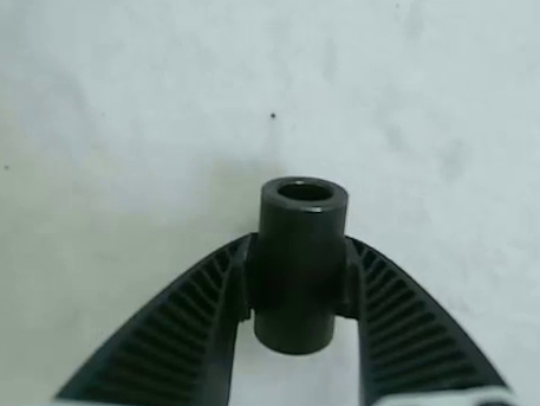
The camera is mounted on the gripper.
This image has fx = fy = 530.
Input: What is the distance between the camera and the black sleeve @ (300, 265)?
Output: Roughly 0.114m
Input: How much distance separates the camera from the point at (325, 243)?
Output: Roughly 0.113m
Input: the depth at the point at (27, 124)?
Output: Roughly 0.136m
